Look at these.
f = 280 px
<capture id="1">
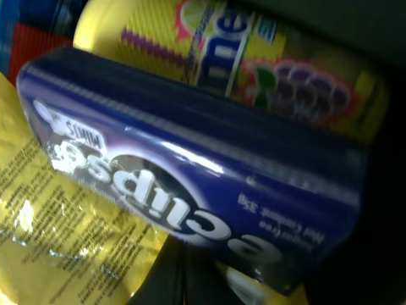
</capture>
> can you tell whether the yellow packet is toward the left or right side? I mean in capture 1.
left
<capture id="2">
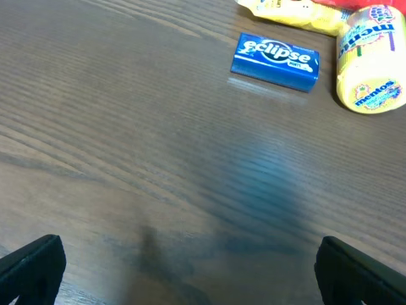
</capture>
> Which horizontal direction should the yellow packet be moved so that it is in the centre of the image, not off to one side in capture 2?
left
